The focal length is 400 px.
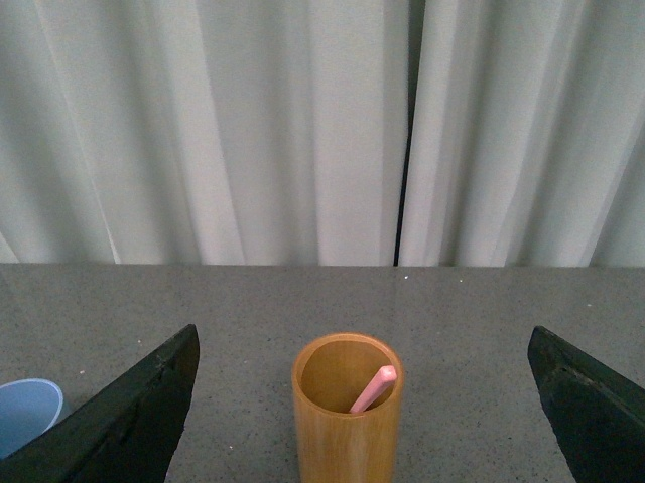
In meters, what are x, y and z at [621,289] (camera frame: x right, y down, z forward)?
(0.442, 0.063, 0.589)

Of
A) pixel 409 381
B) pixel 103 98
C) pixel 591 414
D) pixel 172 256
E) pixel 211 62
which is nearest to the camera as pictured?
pixel 591 414

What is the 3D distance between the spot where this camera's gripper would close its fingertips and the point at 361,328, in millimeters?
431

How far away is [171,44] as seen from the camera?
497mm

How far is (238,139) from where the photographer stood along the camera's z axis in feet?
1.81

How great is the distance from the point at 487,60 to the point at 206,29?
14.02 inches

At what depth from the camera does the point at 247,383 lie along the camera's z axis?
444 mm

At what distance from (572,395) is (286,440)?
35.0 cm

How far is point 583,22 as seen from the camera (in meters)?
0.49

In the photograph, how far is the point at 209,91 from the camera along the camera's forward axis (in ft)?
1.69

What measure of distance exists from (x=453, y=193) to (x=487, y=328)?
208mm

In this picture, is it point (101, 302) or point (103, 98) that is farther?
point (101, 302)

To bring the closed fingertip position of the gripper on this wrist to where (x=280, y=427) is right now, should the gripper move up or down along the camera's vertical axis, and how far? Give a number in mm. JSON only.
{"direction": "down", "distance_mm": 157}

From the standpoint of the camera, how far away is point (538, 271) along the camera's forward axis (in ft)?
2.08

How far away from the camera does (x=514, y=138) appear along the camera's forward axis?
538 millimetres

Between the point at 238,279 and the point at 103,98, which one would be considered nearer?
the point at 103,98

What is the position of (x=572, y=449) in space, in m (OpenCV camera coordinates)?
(0.053, 0.043, 0.084)

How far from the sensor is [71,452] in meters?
0.06

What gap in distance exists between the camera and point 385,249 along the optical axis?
639mm

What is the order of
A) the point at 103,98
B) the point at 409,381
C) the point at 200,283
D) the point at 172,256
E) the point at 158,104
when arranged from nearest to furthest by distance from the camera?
the point at 409,381 → the point at 103,98 → the point at 158,104 → the point at 200,283 → the point at 172,256

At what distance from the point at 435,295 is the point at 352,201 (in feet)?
0.60

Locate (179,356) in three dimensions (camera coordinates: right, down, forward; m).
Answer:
(-0.032, 0.025, 0.089)

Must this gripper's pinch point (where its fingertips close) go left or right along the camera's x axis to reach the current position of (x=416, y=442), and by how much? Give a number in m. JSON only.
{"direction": "right", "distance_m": 0.081}

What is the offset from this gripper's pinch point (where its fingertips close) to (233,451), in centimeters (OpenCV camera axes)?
(-9.2, 17.0, 27.4)

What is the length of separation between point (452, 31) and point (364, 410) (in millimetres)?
429

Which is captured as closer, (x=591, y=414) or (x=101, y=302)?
(x=591, y=414)

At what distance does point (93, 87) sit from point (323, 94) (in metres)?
0.30
